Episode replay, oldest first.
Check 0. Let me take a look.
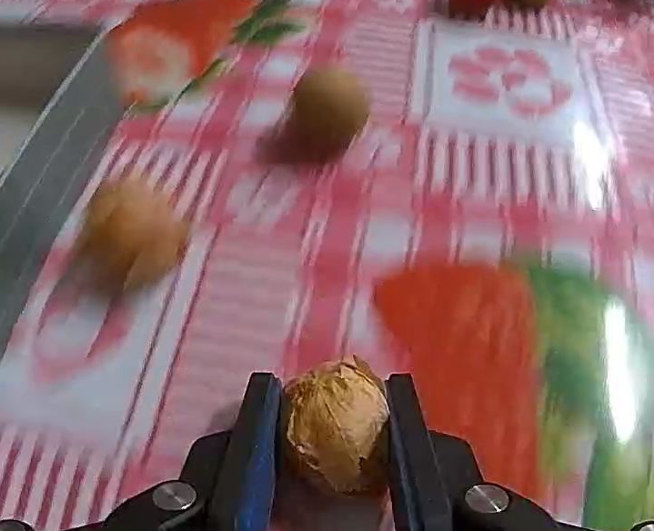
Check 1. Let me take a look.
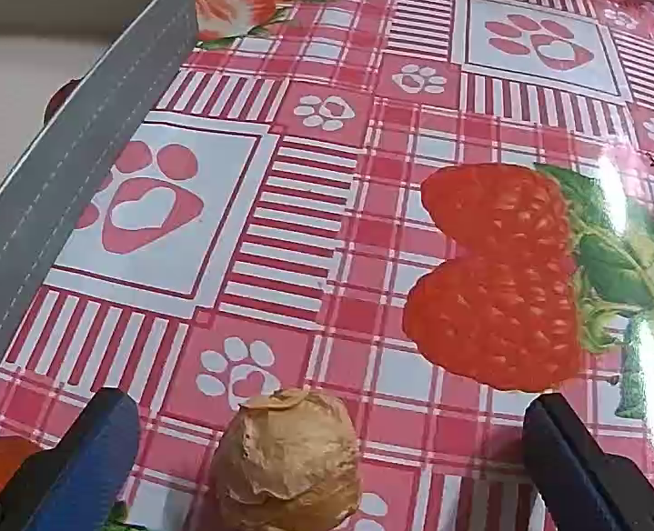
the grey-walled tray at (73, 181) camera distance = 143mm
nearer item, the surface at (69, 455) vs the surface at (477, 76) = The surface at (69, 455)
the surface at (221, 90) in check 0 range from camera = 192mm
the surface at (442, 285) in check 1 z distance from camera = 143mm
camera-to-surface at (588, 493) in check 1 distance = 80mm
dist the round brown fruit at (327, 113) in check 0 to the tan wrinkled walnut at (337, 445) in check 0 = 97mm
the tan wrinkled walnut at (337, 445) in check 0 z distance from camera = 105mm
